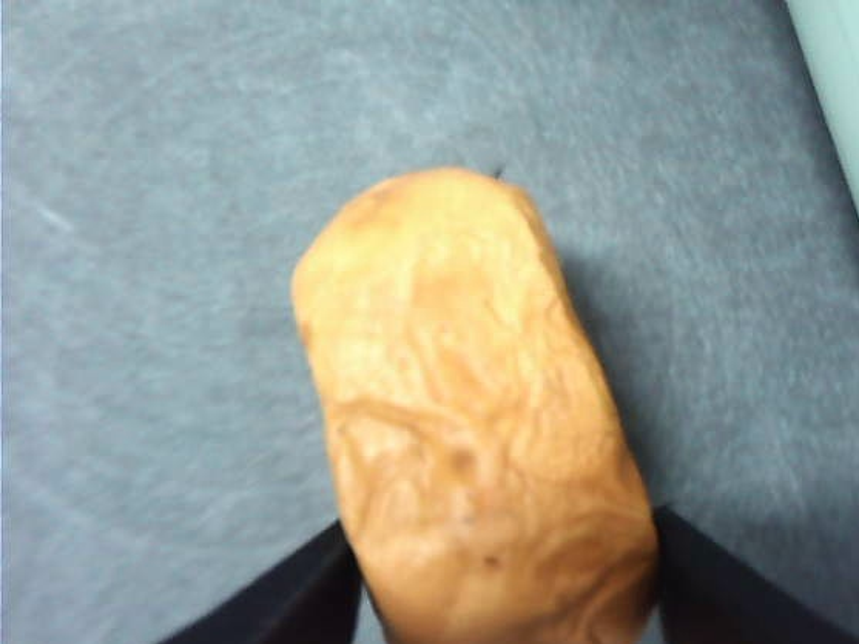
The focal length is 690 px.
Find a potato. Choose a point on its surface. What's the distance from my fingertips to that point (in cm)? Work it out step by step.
Where the fingertips would meet: at (511, 534), depth ≈ 12.3 cm
Potato: at (471, 439), depth ≈ 9.9 cm
Forward = object depth - fingertip depth = 9.9 - 12.3 = -2.4 cm
Right of the fingertips ≈ -0.6 cm
Down from the fingertips ≈ -1.9 cm
Total distance = √(forward² + right² + down²) = √((-2.4)² + (-0.6)² + (-1.9)²) = 3.1 cm
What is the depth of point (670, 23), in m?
0.17
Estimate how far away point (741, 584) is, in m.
0.09
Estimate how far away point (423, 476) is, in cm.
9.8
